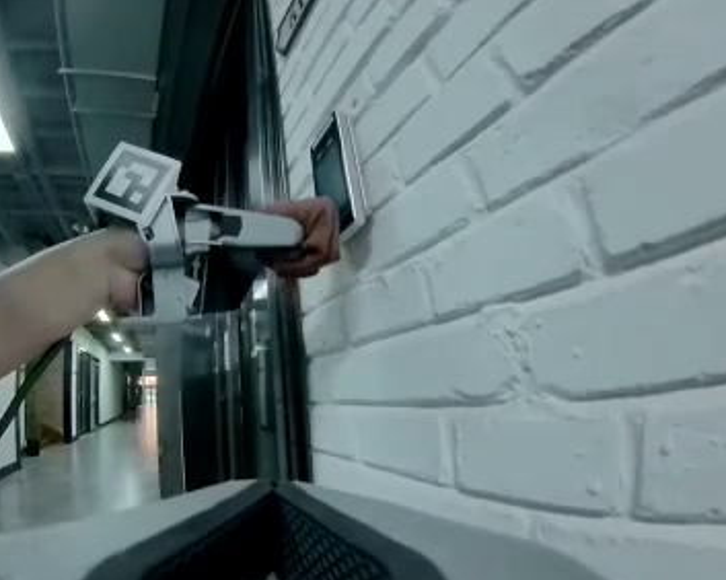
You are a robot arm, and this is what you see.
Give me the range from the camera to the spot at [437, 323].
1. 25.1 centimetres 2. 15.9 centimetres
1
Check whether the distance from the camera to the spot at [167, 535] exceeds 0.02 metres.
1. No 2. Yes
2
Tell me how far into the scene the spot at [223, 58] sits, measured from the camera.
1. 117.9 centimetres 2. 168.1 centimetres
1
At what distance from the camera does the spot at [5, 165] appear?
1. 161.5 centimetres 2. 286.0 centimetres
1
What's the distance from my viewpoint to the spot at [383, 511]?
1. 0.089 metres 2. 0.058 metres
1
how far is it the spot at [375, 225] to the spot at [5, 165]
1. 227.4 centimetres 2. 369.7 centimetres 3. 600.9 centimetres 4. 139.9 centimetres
2
